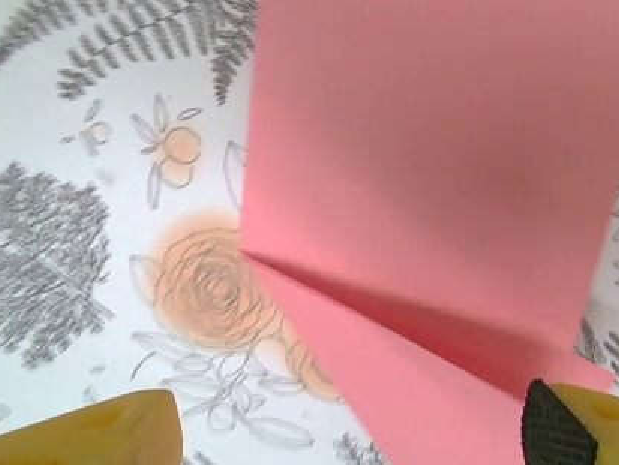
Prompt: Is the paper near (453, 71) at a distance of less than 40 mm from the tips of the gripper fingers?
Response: Nope

